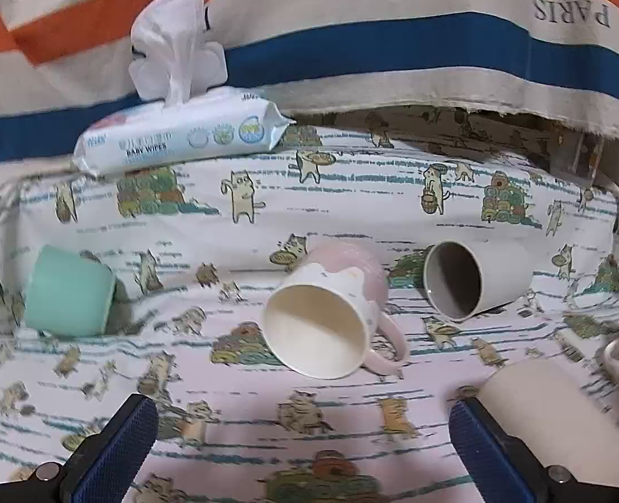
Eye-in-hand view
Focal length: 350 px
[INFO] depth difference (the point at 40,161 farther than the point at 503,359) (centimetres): 4.3
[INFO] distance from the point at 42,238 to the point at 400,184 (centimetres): 40.2
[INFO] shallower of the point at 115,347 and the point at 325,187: point at 115,347
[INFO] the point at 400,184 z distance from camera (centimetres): 34.2
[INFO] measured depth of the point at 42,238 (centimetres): 31.3
